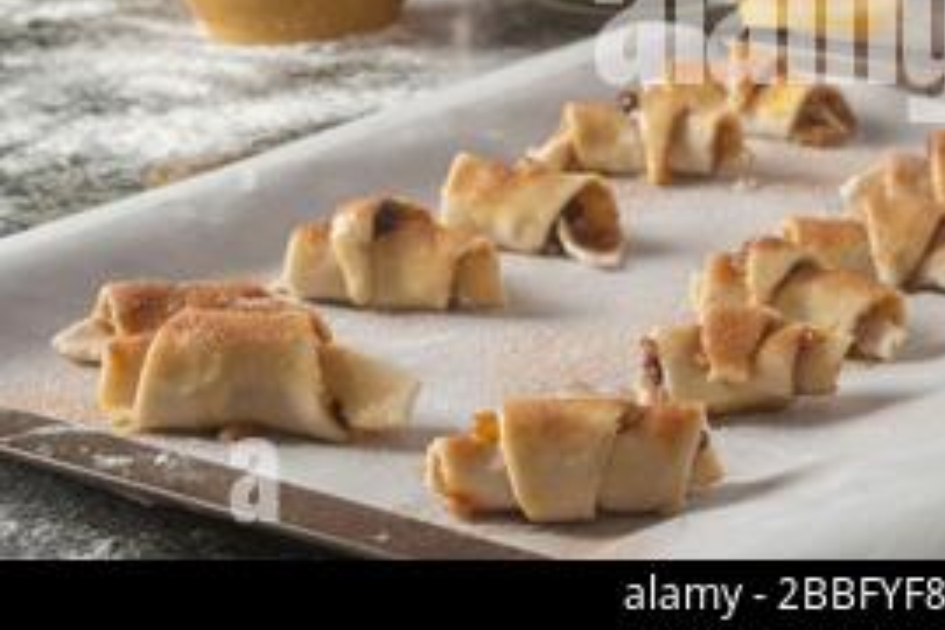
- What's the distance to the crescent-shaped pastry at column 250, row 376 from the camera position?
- It's 4.2 ft away.
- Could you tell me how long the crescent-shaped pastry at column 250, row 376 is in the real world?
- It's 0.3 ft long.
